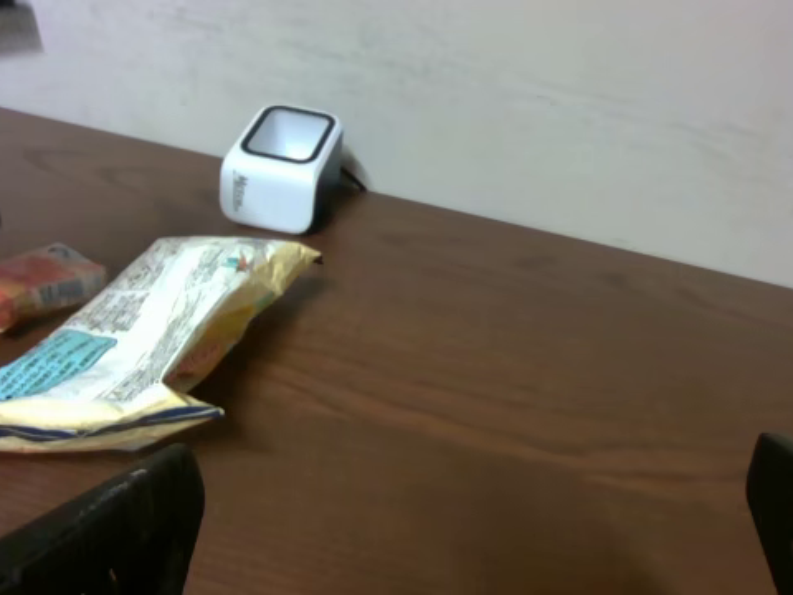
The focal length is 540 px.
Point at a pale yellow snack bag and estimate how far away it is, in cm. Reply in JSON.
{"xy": [86, 395], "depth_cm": 24.7}
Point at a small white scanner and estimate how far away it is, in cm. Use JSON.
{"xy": [281, 166], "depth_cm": 48.1}
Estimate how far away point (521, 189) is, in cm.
60.3
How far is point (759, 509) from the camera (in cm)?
9.3
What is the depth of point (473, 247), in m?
0.555
